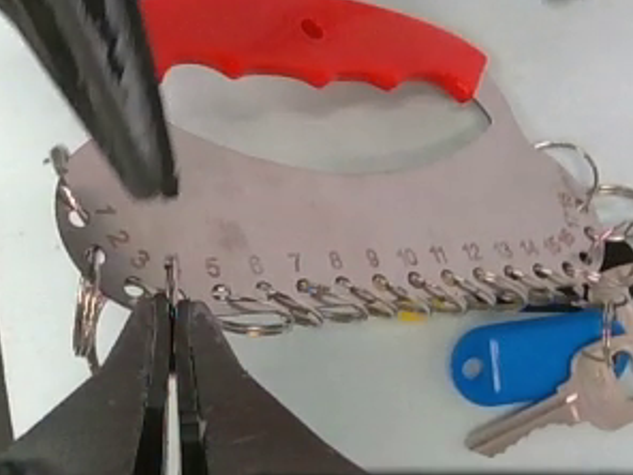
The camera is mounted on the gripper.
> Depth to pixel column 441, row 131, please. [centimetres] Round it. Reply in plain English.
Along the camera's viewing axis, pixel column 441, row 131 is 25 cm out.
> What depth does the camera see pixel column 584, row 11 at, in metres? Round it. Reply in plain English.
Seen from the camera, pixel column 584, row 11 lies at a depth of 0.26 m.
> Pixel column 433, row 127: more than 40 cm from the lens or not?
Nope
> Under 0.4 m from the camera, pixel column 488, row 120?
Yep
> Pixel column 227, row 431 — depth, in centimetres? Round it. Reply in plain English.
Relative to the camera, pixel column 227, row 431 sits at a depth of 9 cm.
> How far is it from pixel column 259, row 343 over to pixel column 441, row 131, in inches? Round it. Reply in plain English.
Pixel column 441, row 131 lies at a distance from pixel column 259, row 343 of about 3 in.
